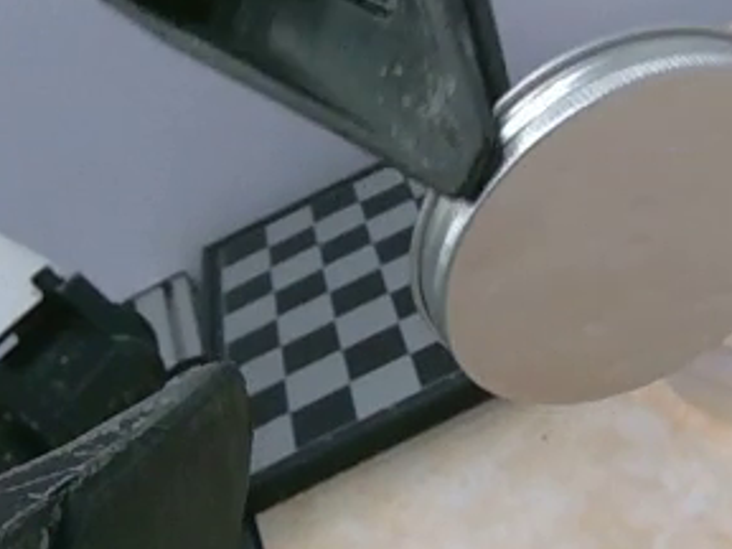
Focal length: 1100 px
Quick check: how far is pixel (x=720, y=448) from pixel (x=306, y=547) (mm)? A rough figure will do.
approx. 205 mm
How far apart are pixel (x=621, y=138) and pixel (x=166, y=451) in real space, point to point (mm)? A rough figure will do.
approx. 95 mm
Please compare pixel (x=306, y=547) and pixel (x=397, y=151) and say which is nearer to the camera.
pixel (x=397, y=151)
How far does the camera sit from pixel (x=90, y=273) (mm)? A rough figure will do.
approx. 850 mm
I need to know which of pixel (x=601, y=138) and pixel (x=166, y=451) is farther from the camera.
pixel (x=601, y=138)
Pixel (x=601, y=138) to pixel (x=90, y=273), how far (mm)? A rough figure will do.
approx. 712 mm
